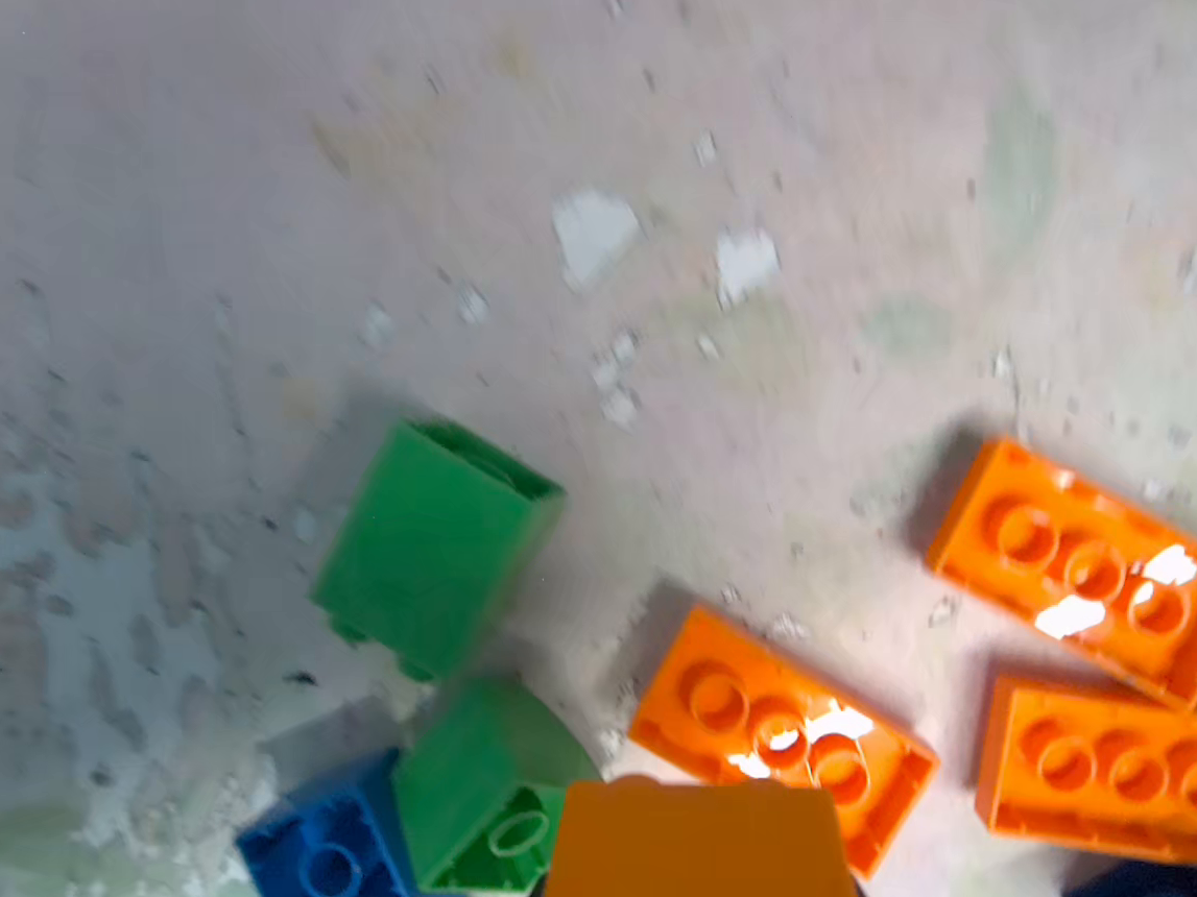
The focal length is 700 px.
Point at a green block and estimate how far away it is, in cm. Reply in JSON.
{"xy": [455, 511], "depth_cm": 13.1}
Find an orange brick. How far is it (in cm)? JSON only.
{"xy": [733, 716], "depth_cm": 15.6}
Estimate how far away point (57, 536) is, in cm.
16.3
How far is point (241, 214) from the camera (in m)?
0.154
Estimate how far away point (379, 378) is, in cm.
15.8
